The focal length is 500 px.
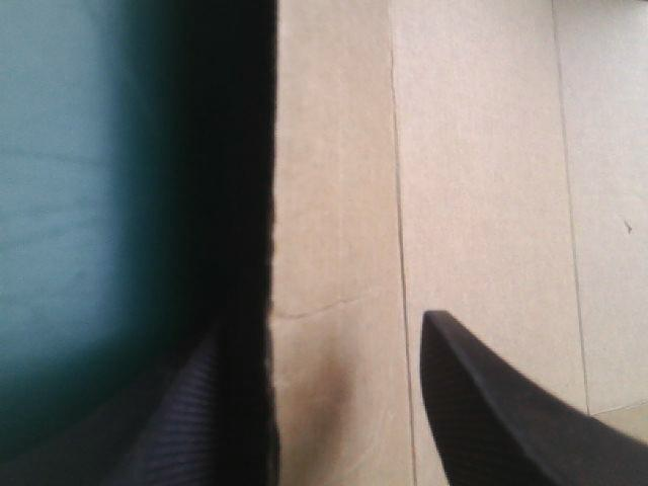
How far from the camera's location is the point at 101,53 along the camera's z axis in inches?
4.64

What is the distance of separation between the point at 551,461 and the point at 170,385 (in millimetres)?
59

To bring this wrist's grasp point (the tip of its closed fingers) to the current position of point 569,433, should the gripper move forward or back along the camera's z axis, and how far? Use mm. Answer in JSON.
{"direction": "back", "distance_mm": 52}

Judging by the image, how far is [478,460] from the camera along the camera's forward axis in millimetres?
83

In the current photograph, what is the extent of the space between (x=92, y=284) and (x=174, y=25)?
6.9 centimetres

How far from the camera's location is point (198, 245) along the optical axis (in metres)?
0.129

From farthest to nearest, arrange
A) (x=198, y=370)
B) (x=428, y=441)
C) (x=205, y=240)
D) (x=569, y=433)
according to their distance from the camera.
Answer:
1. (x=428, y=441)
2. (x=205, y=240)
3. (x=198, y=370)
4. (x=569, y=433)

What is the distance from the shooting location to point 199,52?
135mm

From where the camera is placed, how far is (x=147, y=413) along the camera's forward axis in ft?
0.255

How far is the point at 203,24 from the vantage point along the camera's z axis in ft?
0.446

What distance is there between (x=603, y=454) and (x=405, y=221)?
0.127 meters

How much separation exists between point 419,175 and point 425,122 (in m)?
0.024

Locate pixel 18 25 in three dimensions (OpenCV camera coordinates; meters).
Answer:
(-0.063, -0.040, 0.106)

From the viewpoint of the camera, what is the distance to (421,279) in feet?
0.628

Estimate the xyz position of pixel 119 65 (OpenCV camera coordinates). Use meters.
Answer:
(-0.048, -0.037, 0.120)

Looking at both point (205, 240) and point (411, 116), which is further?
point (411, 116)

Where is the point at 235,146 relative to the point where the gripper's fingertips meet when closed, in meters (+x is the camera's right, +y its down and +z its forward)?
(-0.024, -0.051, 0.013)

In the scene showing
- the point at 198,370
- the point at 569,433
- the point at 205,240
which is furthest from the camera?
the point at 205,240

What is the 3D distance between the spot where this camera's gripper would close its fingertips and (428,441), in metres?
0.087

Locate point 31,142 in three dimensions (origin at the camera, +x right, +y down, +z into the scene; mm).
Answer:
(-60, -16, 106)

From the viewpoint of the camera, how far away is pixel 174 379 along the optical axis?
0.088 metres

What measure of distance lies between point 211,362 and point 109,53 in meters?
0.076

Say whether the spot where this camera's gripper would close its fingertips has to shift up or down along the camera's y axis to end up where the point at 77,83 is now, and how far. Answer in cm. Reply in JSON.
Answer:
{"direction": "up", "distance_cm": 6.2}

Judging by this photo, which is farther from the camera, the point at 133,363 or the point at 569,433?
the point at 133,363

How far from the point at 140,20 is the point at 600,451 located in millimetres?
127

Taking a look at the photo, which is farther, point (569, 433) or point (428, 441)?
point (428, 441)

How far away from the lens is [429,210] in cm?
19.9
